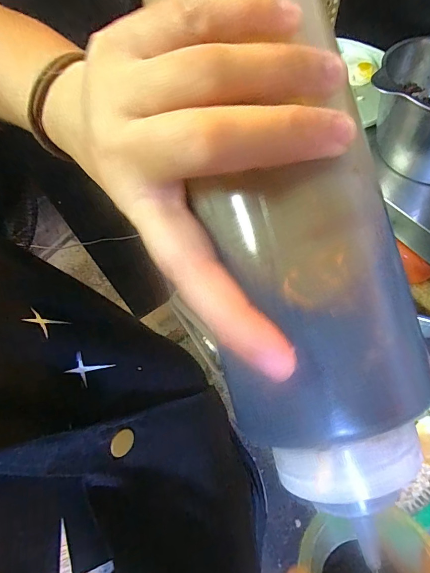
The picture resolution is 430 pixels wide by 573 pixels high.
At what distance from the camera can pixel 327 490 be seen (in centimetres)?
11.3

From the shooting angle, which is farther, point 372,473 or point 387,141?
point 387,141

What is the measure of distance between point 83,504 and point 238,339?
162mm

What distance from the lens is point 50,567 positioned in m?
0.182

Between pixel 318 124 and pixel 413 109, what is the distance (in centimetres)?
31.7

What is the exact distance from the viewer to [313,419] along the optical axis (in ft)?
0.345

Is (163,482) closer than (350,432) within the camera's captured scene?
No

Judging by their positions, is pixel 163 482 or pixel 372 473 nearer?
pixel 372 473

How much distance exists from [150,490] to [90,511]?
0.038 meters

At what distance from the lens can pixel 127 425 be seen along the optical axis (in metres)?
0.225

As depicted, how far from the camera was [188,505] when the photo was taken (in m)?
0.242

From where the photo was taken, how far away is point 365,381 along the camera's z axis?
0.328ft

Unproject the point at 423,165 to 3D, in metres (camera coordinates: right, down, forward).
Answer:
(0.246, -0.142, 0.359)

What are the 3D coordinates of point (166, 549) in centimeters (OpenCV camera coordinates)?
(-2.6, 15.5, 21.9)

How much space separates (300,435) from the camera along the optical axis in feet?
0.357

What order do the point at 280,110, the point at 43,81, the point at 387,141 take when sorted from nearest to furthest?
the point at 280,110 < the point at 43,81 < the point at 387,141

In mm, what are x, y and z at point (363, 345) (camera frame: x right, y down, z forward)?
(47, 18, 102)

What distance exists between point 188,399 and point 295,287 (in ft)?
0.611

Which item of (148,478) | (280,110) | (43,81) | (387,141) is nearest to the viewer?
(280,110)

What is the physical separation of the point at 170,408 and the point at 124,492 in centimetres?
5.5

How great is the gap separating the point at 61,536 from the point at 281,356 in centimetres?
16.8

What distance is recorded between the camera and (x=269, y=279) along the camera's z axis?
110 mm

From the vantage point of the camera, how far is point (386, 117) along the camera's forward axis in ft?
1.177
